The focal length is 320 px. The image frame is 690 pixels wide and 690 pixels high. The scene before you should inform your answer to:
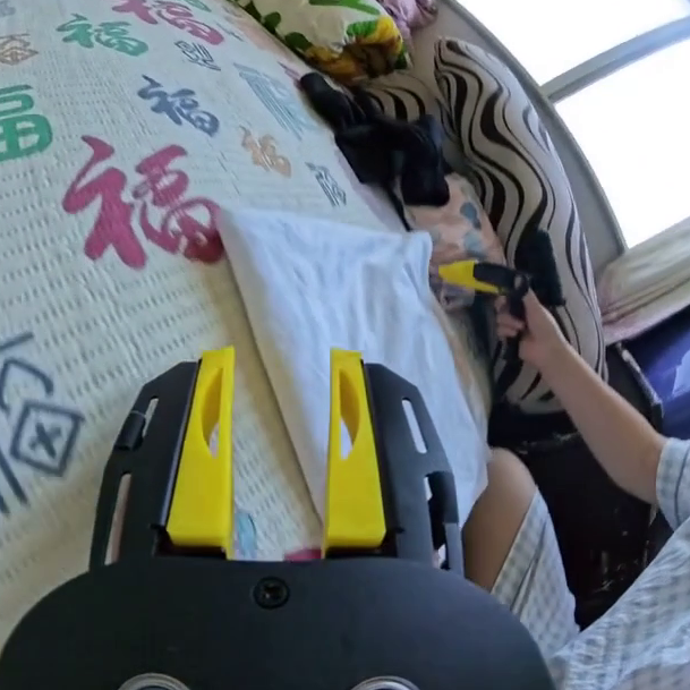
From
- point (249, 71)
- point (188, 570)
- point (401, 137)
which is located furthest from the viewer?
point (401, 137)

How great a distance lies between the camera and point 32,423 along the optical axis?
0.323 ft

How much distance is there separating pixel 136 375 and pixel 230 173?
0.215 meters

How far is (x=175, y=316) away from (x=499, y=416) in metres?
0.740

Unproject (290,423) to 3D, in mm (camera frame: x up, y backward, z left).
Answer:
(-55, -216, 37)

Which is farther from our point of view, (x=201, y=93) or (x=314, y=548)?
(x=201, y=93)

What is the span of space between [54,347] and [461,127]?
3.244ft

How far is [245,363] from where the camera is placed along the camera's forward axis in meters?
0.212

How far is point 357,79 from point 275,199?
952 millimetres

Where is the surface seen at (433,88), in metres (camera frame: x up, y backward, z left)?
(0.839, -0.856, -0.337)

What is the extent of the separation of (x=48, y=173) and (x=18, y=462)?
18.2cm

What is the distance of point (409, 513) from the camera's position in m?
0.069

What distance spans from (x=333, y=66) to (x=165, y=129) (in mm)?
858

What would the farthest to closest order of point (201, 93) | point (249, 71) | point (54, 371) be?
point (249, 71) > point (201, 93) > point (54, 371)

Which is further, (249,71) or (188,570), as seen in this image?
(249,71)

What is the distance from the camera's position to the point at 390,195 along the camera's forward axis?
62.0 centimetres

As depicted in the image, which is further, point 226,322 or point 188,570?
point 226,322

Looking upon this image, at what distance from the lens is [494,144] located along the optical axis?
2.205 ft

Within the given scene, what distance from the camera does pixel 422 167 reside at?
0.579m

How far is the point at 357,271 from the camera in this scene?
333mm

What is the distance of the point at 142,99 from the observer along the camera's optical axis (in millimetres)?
205

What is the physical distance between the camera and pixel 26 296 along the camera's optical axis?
0.110m

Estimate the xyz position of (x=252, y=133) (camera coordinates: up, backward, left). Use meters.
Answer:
(0.255, -0.320, 0.100)
